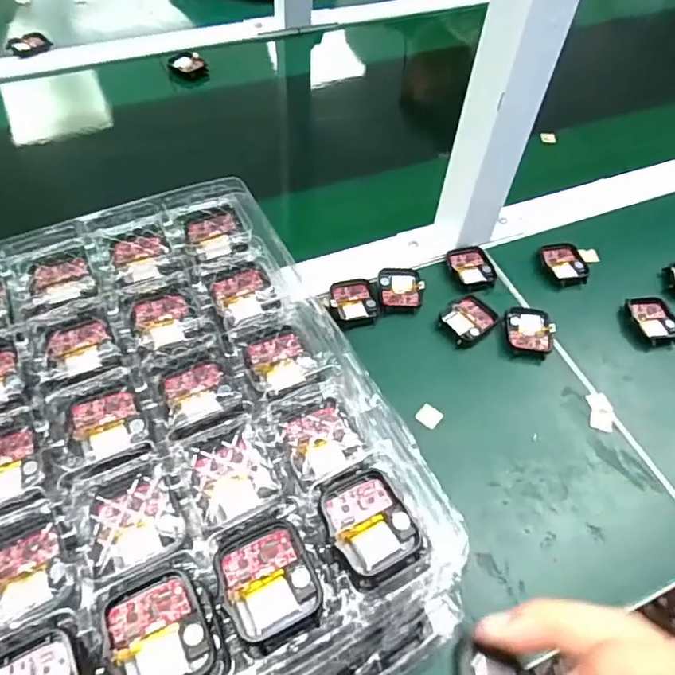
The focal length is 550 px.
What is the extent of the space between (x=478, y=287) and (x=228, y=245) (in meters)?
0.223

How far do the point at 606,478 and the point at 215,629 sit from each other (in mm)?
290

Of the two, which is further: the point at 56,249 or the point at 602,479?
the point at 602,479

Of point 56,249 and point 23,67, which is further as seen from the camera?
point 23,67

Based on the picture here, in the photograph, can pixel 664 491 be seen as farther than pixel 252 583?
Yes

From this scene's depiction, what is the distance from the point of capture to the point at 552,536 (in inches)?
14.20

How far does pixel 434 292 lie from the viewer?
465mm

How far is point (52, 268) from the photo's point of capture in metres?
0.341

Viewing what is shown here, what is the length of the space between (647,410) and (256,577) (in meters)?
0.334

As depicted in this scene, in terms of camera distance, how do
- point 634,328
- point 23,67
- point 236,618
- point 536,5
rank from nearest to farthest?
point 236,618 < point 536,5 < point 634,328 < point 23,67

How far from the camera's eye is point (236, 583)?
0.229 m

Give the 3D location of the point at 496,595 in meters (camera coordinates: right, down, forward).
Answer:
(0.098, 0.160, 0.340)

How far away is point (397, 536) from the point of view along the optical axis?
0.810 feet

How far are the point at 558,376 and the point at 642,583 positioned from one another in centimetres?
15.2

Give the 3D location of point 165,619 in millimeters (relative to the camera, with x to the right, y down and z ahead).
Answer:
(-70, 114, 222)

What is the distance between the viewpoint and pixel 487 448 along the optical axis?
15.63 inches

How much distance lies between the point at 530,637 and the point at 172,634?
13.8cm

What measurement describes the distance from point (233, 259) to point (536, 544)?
0.271m

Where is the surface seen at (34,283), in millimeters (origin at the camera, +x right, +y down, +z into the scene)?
(-185, -33, 335)

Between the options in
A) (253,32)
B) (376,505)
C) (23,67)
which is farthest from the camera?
(253,32)

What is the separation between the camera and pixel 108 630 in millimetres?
216

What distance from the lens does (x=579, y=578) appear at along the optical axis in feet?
1.132

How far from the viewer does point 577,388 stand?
42.7cm
